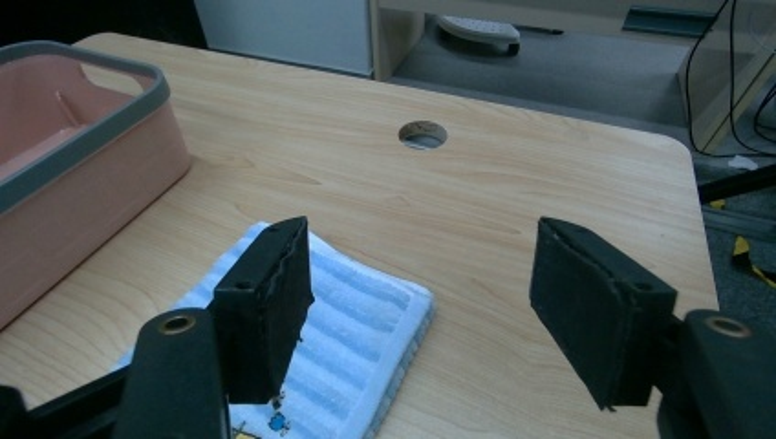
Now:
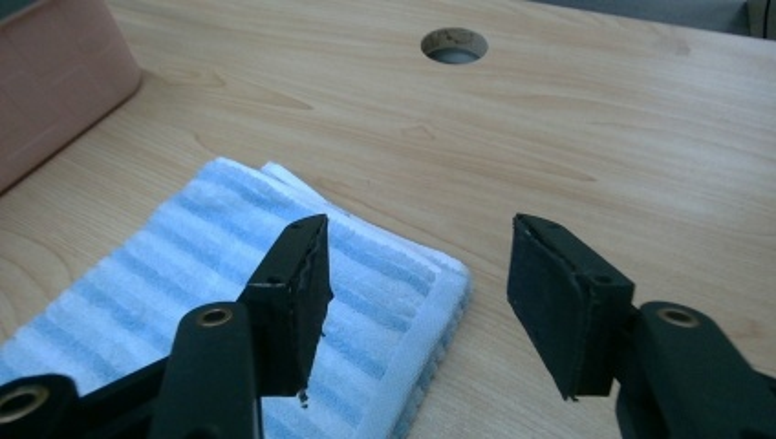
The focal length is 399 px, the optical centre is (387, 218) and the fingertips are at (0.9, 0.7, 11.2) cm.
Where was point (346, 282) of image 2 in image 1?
[351, 304]
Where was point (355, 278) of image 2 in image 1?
[358, 301]
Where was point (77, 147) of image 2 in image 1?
[148, 214]
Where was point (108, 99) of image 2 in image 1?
[170, 179]
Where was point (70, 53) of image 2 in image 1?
[152, 150]
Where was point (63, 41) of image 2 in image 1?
[149, 142]
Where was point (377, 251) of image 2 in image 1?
[372, 283]
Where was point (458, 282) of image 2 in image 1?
[425, 302]
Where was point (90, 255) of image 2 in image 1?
[169, 292]
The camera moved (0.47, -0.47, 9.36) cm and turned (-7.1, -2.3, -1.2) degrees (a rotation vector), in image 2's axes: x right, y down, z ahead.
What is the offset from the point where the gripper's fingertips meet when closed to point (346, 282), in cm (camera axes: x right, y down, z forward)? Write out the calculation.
In image 1: (351, 304)
Lens distortion: small
Without the rotation = (351, 304) rotated by (7.1, 2.3, 1.2) degrees = (366, 253)
Parallax in y = 253 - 282 = -29 px
Pixels from centre = 253 - 218 = 35 px
Depth = (focal length × move down - pixels from centre × move ahead) / parallax = (399 × (-0.47) - 35 × 9.36) / (-29) = (-187.53 - 327.6) / (-29) = -515.13 / (-29) = 17.8 cm
Right of the camera = (x - centre x) × depth / focal length = (346 - 387) × 17.8 / 399 = -1.8 cm
Down from the camera = (y - centre y) × depth / focal length = (282 - 218) × 17.8 / 399 = 2.9 cm
From the fingertips = (right, down, depth) - fingertips = (-1.8, 2.9, 17.8) - (0.9, 0.7, 11.2) = (-2.7, 2.2, 6.6) cm
Is that point where the fingertips would close? no
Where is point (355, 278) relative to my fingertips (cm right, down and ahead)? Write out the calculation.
In image 1: (358, 301)
Lens distortion: small
Without the rotation = (358, 301) rotated by (7.1, 2.3, 1.2) degrees = (373, 250)
Parallax in y = 250 - 278 = -28 px
Pixels from centre = 250 - 218 = 32 px
Depth = (focal length × move down - pixels from centre × move ahead) / parallax = (399 × (-0.47) - 32 × 9.36) / (-28) = (-187.53 - 299.52) / (-28) = -487.05 / (-28) = 17.4 cm
Right of the camera = (x - centre x) × depth / focal length = (355 - 387) × 17.4 / 399 = -1.4 cm
Down from the camera = (y - centre y) × depth / focal length = (278 - 218) × 17.4 / 399 = 2.6 cm
From the fingertips = (right, down, depth) - fingertips = (-1.4, 2.6, 17.4) - (0.9, 0.7, 11.2) = (-2.3, 1.9, 6.2) cm
Is that point where the fingertips would close? no
